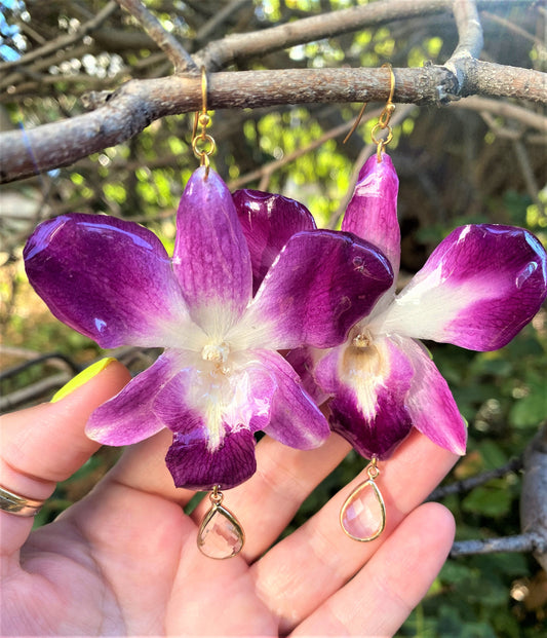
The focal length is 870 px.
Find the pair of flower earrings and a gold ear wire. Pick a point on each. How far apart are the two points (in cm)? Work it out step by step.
Pair of flower earrings: at (286, 308), depth ≈ 17.5 cm
Gold ear wire: at (203, 121), depth ≈ 17.4 cm
Gap across the image ≈ 4.1 cm
Depth gap = 17.5 − 17.4 = 0.1 cm
Straight-line distance = √(gap across the image² + depth gap²) = √(4.1² + 0.1²) = 4.1 cm
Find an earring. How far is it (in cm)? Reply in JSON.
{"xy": [217, 519], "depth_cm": 20.0}
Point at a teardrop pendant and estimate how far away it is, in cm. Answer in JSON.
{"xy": [364, 510], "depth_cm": 21.7}
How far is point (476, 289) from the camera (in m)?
0.179
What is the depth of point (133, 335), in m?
0.176
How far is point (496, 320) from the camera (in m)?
0.179
